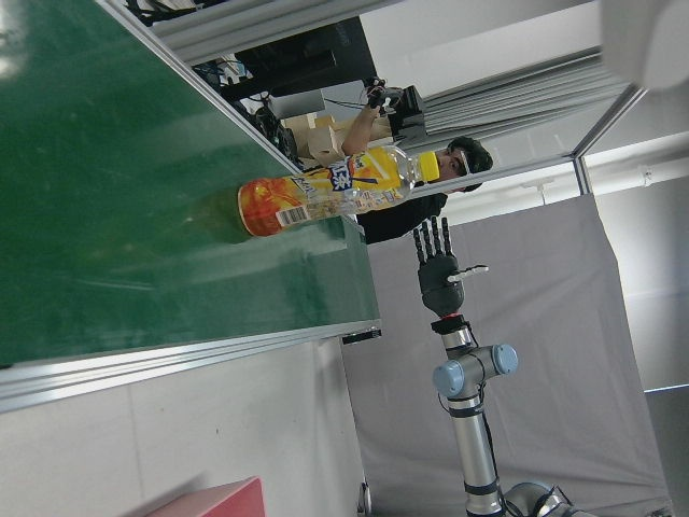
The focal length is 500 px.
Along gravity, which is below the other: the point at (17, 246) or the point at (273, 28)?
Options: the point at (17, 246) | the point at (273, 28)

the point at (17, 246)

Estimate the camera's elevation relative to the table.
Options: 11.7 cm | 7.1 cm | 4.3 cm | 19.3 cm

19.3 cm

